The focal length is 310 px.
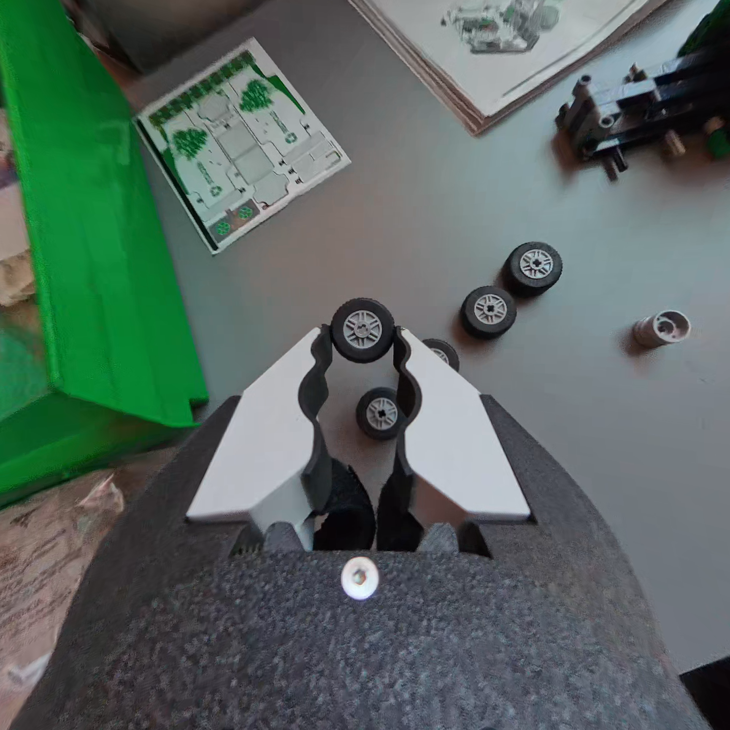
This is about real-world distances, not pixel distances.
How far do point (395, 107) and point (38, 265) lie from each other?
0.756 feet

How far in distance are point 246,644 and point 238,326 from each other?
0.190m

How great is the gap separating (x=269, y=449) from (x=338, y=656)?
45mm

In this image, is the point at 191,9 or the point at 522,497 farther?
the point at 191,9

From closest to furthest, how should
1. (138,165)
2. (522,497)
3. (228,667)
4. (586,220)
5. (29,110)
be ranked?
(228,667) → (522,497) → (29,110) → (586,220) → (138,165)

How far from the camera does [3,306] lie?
21.6 centimetres

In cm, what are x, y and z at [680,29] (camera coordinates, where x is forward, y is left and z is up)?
(20.1, -20.7, 22.0)

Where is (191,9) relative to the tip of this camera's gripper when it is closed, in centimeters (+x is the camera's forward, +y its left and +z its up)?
(7.9, 13.2, 25.5)

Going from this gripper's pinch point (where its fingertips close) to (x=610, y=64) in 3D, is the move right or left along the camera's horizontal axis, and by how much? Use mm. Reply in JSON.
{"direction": "right", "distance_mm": 163}

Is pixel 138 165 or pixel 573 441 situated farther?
pixel 138 165

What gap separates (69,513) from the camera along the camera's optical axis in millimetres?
155

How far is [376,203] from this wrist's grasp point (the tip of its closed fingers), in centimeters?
11.1

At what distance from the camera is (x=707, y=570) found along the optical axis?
156mm

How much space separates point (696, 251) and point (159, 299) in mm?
319

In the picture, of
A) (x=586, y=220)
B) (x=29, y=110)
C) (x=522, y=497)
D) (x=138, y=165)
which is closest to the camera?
(x=522, y=497)

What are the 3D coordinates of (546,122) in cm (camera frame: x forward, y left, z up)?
(20.3, -12.1, 16.1)

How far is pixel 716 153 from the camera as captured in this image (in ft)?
0.598

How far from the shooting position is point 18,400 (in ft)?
0.643

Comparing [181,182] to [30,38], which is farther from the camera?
[181,182]

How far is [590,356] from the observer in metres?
0.178

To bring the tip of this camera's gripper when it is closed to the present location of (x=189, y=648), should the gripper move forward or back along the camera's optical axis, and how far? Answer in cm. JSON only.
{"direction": "back", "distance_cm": 11.0}

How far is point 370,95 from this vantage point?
22.3 cm

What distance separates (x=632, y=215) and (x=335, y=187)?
189 millimetres

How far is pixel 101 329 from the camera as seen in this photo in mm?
128

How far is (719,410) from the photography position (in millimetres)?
166

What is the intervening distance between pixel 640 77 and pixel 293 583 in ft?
0.968

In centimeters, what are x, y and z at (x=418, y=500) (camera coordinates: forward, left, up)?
(7.1, -1.2, -3.2)
